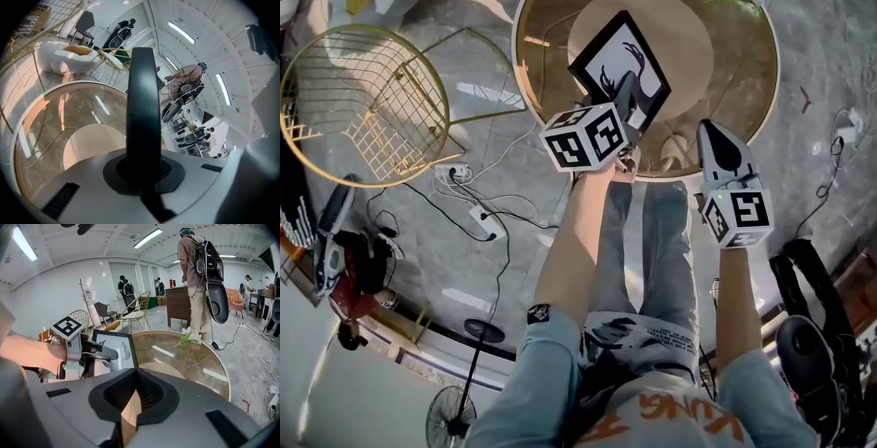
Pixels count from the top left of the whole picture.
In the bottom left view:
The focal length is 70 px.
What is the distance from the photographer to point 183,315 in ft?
3.681

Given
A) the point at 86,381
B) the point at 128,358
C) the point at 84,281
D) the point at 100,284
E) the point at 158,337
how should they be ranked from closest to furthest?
the point at 86,381 → the point at 128,358 → the point at 158,337 → the point at 84,281 → the point at 100,284

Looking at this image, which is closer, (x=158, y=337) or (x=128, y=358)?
(x=128, y=358)

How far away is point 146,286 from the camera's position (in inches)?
140.13

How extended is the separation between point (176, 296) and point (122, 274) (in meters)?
2.989

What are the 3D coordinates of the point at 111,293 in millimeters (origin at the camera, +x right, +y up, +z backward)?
(-1136, 1747, -2573)

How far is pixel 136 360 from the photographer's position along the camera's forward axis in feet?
0.830

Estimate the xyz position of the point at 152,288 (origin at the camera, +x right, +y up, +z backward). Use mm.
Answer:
(742, 2790, -3826)

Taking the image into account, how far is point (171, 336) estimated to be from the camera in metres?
0.438

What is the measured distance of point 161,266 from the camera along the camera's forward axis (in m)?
3.537

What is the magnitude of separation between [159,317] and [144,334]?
5.682 ft

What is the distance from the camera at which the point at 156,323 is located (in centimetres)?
177.6

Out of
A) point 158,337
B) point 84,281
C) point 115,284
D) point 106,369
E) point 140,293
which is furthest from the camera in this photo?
point 140,293

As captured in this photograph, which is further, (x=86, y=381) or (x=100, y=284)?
(x=100, y=284)

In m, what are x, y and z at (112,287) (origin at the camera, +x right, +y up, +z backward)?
(-1.119, 1.995, -2.515)

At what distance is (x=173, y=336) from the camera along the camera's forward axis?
0.431 metres

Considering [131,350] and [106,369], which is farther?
[131,350]

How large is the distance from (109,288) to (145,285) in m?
2.066

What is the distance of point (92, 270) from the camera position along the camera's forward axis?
1.810m

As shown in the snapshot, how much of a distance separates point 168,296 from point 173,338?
1.071m

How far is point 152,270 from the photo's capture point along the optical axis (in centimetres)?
353.7

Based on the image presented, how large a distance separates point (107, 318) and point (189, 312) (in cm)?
281.9
